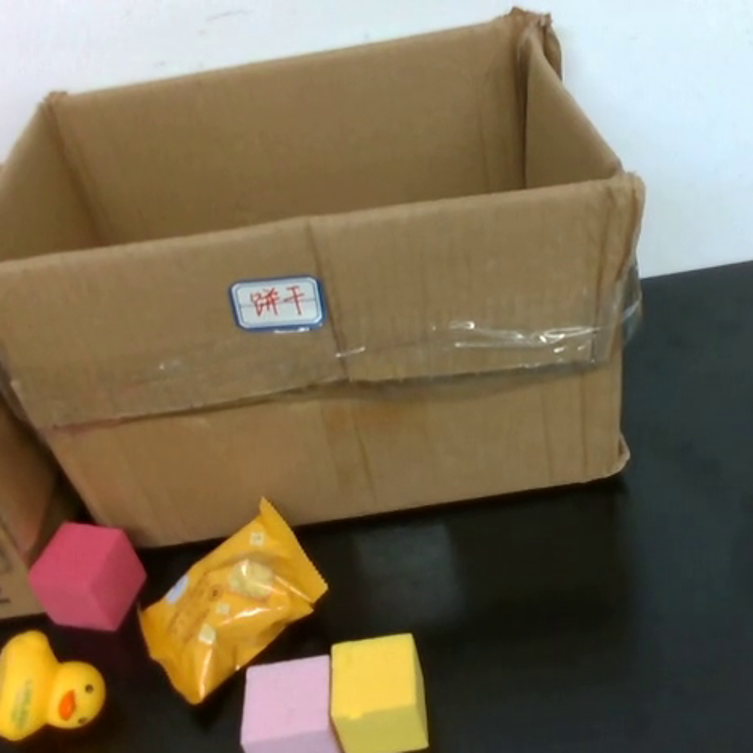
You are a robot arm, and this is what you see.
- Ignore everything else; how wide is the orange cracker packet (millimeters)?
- 53mm
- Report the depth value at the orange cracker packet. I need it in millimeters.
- 463mm
